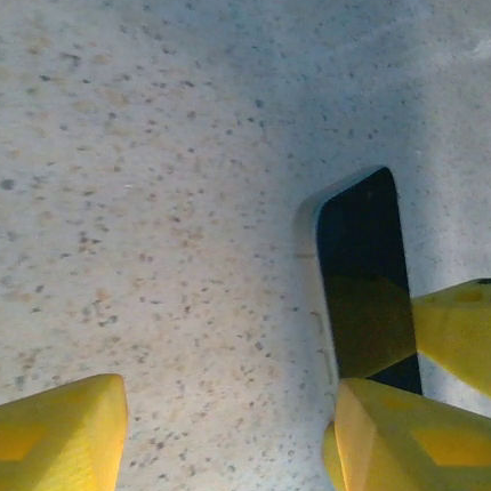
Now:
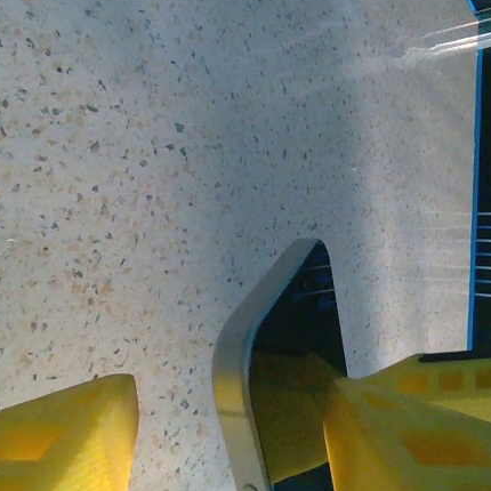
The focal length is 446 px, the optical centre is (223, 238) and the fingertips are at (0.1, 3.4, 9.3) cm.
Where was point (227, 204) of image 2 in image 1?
[298, 174]
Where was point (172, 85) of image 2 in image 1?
[254, 66]
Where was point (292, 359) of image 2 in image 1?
[365, 281]
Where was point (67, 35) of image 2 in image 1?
[172, 23]
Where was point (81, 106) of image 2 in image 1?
[181, 82]
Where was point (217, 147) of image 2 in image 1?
[291, 123]
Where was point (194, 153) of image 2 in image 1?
[271, 126]
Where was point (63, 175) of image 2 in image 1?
[167, 137]
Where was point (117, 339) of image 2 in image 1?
[205, 279]
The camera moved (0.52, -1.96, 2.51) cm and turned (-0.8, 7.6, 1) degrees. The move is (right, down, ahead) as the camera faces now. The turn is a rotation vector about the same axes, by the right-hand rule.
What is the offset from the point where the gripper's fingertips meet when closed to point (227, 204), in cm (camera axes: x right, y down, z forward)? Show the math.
Same point in image 1: (298, 174)
Lens distortion: small
Without the rotation = (298, 174) rotated by (0.8, -7.6, -1) degrees = (237, 168)
Disparity in y = 168 − 204 = -36 px
Pixels from centre = 168 − 238 = -70 px
Depth = (focal length × move down − pixels from centre × move ahead) / disparity = (446 × (-1.96) − (-70) × 2.51) / (-36) = (-874.16 − (-175.7)) / (-36) = -698.46 / (-36) = 19.4 cm
Right of the camera = (x − centre x) × depth / focal length = (227 − 223) × 19.4 / 446 = 0.2 cm
Down from the camera = (y − centre y) × depth / focal length = (204 − 238) × 19.4 / 446 = -1.5 cm
From the fingertips = (right, down, depth) − fingertips = (0.2, -1.5, 19.4) − (0.1, 3.4, 9.3) = (0.1, -4.9, 10.1) cm
Would the fingertips close on that exact spot? no
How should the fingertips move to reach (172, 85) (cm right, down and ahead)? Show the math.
Same point in image 1: (254, 66)
Lens distortion: small
Without the rotation = (254, 66) rotated by (0.8, -7.6, -1) degrees = (192, 59)
Disparity in y = 59 − 85 = -26 px
Pixels from centre = 59 − 238 = -179 px
Depth = (focal length × move down − pixels from centre × move ahead) / disparity = (446 × (-1.96) − (-179) × 2.51) / (-26) = (-874.16 − (-449.29)) / (-26) = -424.87 / (-26) = 16.3 cm
Right of the camera = (x − centre x) × depth / focal length = (172 − 223) × 16.3 / 446 = -1.9 cm
Down from the camera = (y − centre y) × depth / focal length = (85 − 238) × 16.3 / 446 = -5.6 cm
From the fingertips = (right, down, depth) − fingertips = (-1.9, -5.6, 16.3) − (0.1, 3.4, 9.3) = (-2.0, -9.0, 7.0) cm
Would the fingertips close on that exact spot? no
